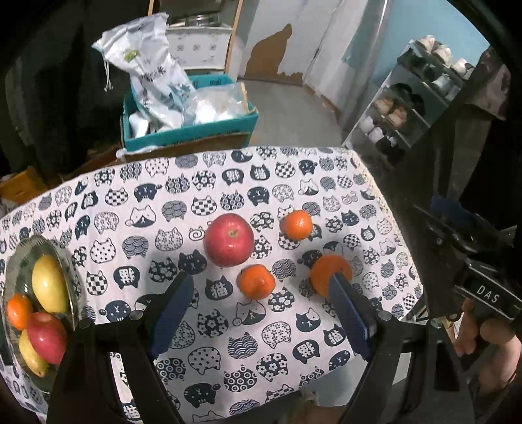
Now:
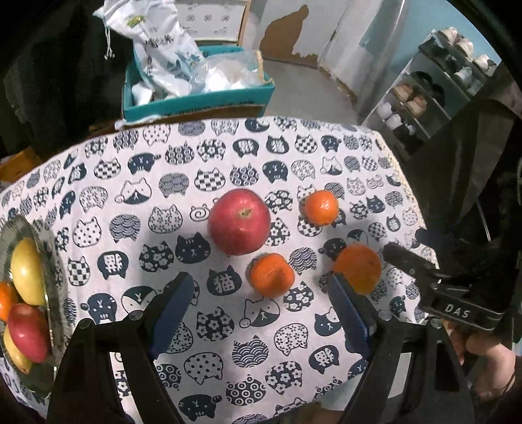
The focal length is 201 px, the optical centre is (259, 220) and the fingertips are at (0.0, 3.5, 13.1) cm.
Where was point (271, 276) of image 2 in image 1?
[256, 283]
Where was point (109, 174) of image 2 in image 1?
[118, 201]
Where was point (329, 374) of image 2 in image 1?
[311, 364]
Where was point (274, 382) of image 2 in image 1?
[263, 370]
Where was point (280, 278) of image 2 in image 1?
[263, 284]
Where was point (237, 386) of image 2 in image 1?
[232, 374]
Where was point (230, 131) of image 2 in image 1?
[219, 163]
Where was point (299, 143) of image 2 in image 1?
[279, 170]
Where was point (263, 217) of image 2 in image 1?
[248, 236]
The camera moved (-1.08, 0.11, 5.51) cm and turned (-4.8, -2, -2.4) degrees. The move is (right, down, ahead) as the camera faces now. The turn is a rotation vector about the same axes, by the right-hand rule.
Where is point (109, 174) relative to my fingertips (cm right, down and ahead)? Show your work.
Same point in image 1: (118, 201)
Lens distortion: too large to triangulate
Estimated depth ~ 20.7 cm
Right of the camera ~ -20.1 cm
Down from the camera ~ -6.1 cm
Offset = (right, down, depth) - fingertips = (-20.1, -6.1, 20.7) - (0.0, 3.5, 13.1) = (-20.1, -9.6, 7.6) cm
Would closing now pinch that exact spot? no
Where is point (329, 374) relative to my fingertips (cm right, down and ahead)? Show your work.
Same point in image 1: (311, 364)
Lens distortion: too large to triangulate
Estimated depth ~ 17.0 cm
Right of the camera ~ 8.0 cm
Down from the camera ~ 17.9 cm
Offset = (right, down, depth) - fingertips = (8.0, 17.9, 17.0) - (0.0, 3.5, 13.1) = (8.0, 14.4, 3.9) cm
Would closing now pinch that exact spot? no
